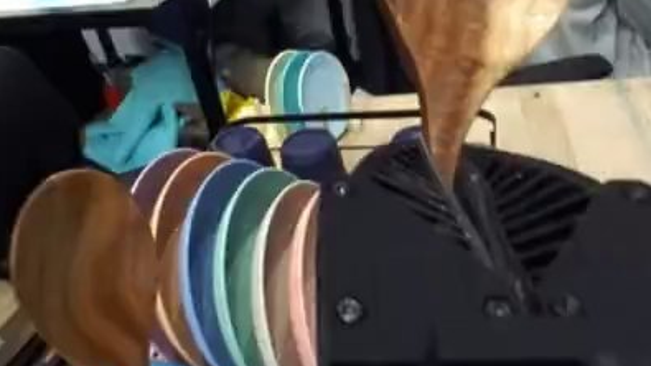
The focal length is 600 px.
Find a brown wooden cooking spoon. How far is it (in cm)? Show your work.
Location: (84, 248)
Opposite edges: (78, 364), (88, 170)
Span in pixels = sqrt((88 - 78)^2 + (364 - 170)^2) = 194 px
True span ≈ 8.9 cm
Distance = focal length * true span / span in pixels = 600 * 8.9 / 194 = 27.5 cm
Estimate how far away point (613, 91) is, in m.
0.77
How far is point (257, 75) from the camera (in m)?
2.15
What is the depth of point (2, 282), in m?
1.89
